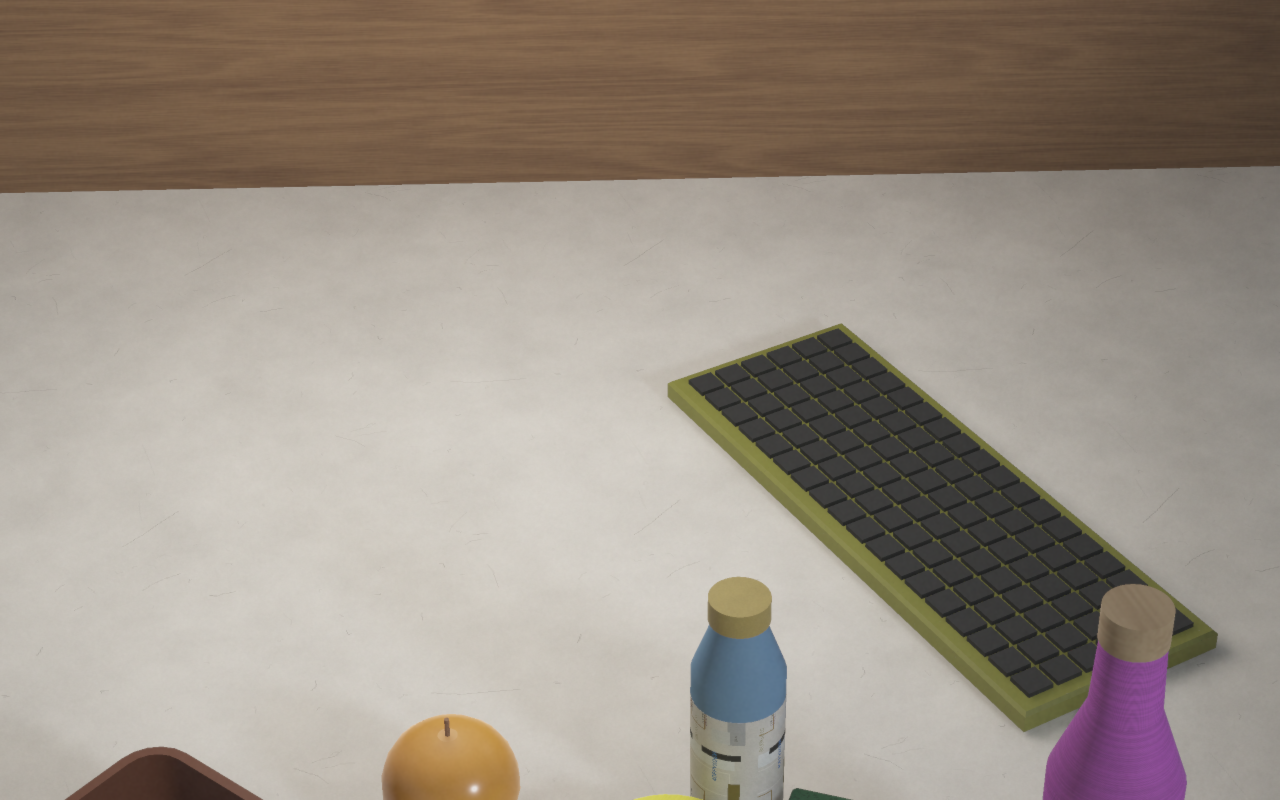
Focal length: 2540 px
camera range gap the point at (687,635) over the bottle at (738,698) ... 0.20 m.
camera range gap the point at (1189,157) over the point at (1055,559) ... 0.39 m.
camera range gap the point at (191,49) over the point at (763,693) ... 0.54 m.
